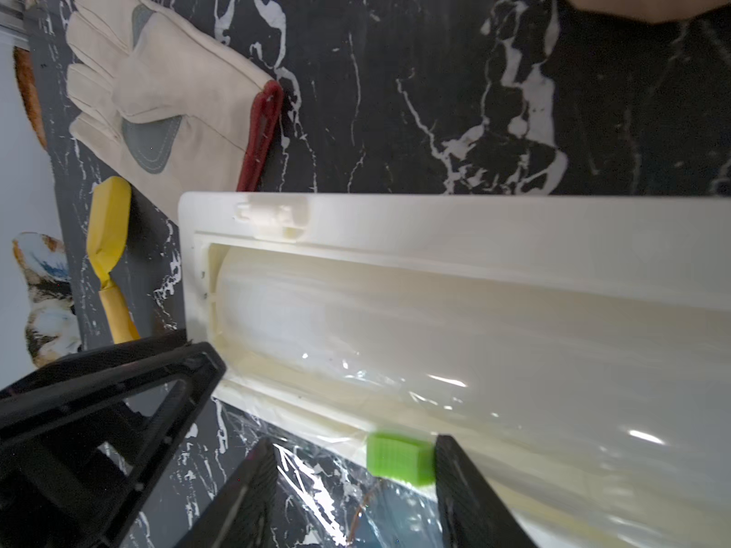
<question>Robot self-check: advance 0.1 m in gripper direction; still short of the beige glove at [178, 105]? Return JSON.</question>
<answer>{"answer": true}</answer>
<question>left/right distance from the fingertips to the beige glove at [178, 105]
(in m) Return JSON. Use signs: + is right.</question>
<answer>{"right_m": -0.132}</answer>
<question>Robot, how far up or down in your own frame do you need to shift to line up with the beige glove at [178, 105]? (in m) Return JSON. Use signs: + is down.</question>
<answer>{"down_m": -0.093}</answer>
